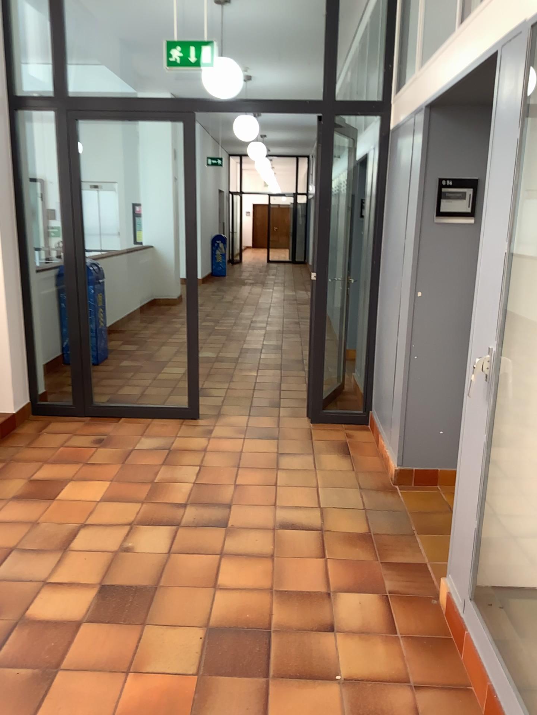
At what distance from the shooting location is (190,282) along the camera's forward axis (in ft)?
14.2

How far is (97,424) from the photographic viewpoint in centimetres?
448

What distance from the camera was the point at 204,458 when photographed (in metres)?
3.94

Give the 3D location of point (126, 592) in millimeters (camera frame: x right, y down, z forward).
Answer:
(-600, 1030, 2520)

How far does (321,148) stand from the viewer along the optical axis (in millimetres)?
4254

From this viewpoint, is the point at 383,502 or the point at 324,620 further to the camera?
the point at 383,502

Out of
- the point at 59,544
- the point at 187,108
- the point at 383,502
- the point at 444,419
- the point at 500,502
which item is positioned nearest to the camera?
the point at 500,502

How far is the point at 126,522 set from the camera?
10.1ft

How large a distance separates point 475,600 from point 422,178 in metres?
2.22

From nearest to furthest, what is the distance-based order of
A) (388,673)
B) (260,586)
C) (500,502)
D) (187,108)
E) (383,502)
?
1. (388,673)
2. (500,502)
3. (260,586)
4. (383,502)
5. (187,108)

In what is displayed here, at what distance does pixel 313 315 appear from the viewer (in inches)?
181

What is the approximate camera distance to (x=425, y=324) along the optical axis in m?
3.45

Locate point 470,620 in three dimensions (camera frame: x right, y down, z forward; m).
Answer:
(0.75, 1.00, 2.20)

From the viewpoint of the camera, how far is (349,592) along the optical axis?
2559 millimetres

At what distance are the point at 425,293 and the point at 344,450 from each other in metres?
1.29

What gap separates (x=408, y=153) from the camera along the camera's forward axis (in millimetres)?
3461

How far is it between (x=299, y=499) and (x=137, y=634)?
133 cm

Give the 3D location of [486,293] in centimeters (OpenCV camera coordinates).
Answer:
(75, -19, 204)

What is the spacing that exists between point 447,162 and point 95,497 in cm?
269

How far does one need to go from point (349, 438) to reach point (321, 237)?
1.52m

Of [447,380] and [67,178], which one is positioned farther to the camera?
[67,178]

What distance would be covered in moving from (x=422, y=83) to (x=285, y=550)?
7.75 ft
